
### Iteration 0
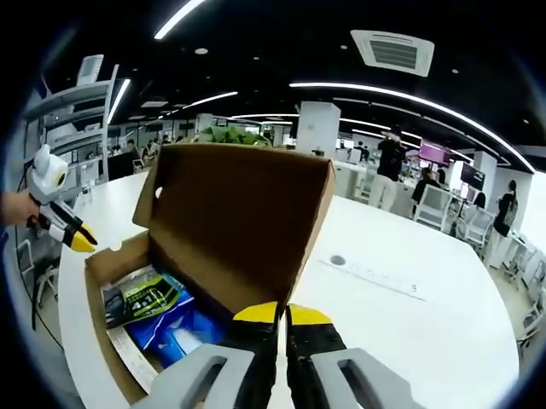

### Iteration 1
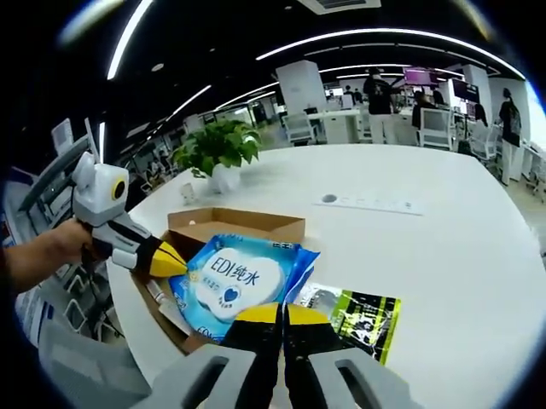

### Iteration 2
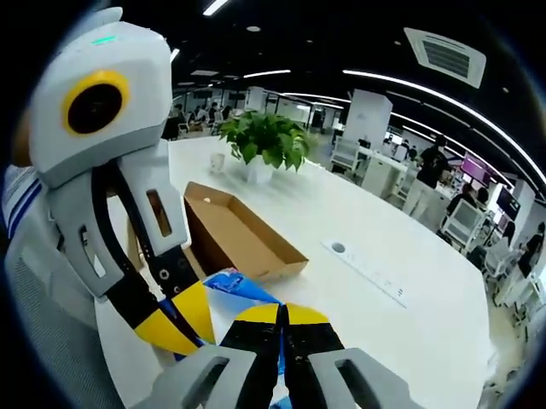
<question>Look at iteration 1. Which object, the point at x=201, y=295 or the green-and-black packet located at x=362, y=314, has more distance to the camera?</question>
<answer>the green-and-black packet located at x=362, y=314</answer>
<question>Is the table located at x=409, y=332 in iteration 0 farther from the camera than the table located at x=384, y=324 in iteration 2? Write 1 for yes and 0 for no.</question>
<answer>0</answer>
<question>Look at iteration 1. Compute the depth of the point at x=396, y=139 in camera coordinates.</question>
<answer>2.08 m</answer>
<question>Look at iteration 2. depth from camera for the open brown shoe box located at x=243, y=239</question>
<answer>0.38 m</answer>
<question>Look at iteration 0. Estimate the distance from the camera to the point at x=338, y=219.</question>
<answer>0.66 m</answer>
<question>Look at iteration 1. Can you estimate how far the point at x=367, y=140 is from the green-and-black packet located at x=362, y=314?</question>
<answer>3.01 m</answer>
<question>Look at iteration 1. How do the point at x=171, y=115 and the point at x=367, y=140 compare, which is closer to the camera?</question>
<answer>the point at x=367, y=140</answer>
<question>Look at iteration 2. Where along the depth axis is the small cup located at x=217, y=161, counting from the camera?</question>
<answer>0.74 m</answer>
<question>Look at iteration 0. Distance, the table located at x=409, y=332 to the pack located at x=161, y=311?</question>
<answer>0.39 m</answer>
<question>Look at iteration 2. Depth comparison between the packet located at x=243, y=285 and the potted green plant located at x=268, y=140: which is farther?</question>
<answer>the potted green plant</answer>
